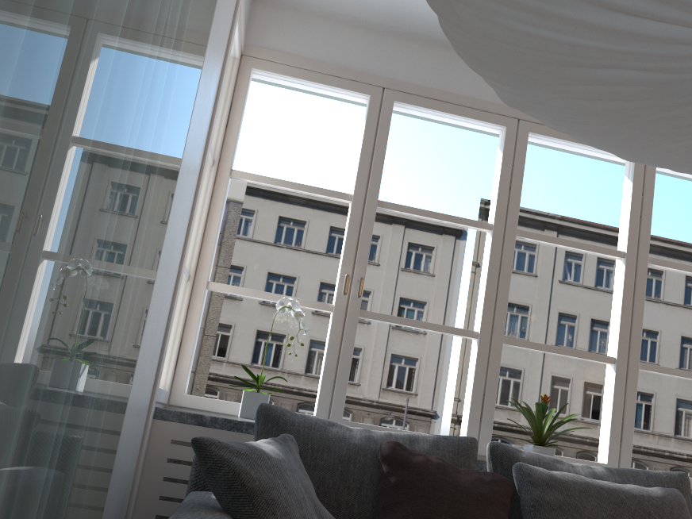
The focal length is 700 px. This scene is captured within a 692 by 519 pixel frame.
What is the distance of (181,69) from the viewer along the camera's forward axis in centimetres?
196

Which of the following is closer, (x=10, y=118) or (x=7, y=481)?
(x=10, y=118)

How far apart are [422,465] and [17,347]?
1.58 meters

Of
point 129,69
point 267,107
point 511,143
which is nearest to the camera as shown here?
point 129,69

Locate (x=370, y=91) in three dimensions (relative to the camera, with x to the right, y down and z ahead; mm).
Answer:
(121, -802, 3423)

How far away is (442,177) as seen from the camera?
2911 centimetres

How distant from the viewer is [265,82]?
40.0 m

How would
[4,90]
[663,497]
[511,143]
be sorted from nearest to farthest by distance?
[4,90]
[663,497]
[511,143]

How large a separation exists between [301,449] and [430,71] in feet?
6.64

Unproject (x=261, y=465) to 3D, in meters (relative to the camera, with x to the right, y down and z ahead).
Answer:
(-0.24, 0.59, 1.99)

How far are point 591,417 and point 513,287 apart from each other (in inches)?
442

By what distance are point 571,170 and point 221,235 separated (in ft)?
128

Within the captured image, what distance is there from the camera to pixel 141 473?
2595 mm

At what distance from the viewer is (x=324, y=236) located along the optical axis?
200 ft

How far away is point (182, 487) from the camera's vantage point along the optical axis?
260cm

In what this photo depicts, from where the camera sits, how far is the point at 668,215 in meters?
24.8

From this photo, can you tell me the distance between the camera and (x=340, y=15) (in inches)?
137

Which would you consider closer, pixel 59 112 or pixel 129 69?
pixel 59 112

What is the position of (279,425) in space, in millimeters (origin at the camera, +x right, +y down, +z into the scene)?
(-230, 577, 2413)

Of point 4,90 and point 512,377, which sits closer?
point 4,90

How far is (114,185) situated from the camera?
1.45 meters

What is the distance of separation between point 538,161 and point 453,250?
30.7 meters

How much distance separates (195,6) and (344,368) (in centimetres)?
167
